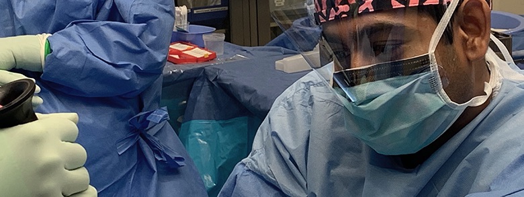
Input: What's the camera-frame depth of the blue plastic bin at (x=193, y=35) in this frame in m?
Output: 3.17 metres
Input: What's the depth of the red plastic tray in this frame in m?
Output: 3.00 metres
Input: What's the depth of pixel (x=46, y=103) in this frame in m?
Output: 2.29 metres
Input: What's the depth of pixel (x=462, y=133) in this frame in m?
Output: 1.80 metres
